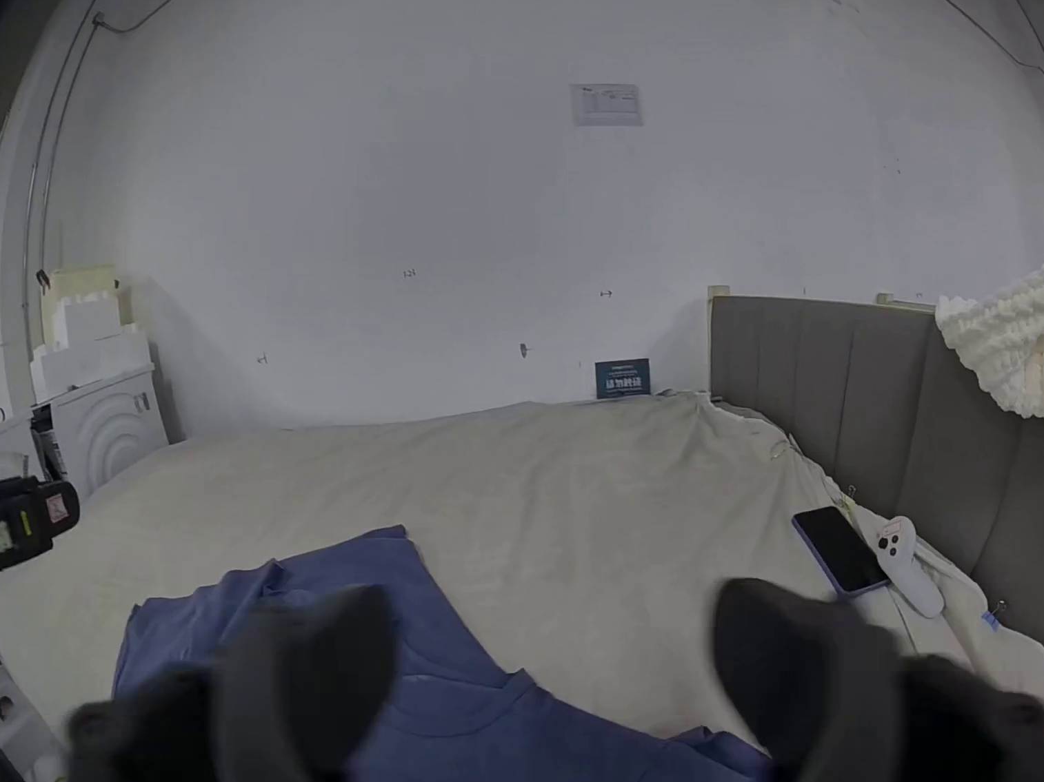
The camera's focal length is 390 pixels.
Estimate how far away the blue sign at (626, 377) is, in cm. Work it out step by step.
Physical size ≈ 17.4 cm
Edge pixels: (596, 380), (648, 376)
Apparent size = sqrt((648 - 596)^2 + (380 - 376)^2) = 52 px
Depth = focal length * physical size / apparent size = 390 * 17.4 / 52 = 130.5 cm
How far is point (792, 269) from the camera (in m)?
1.161
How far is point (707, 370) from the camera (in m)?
1.247
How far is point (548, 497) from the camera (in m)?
0.645
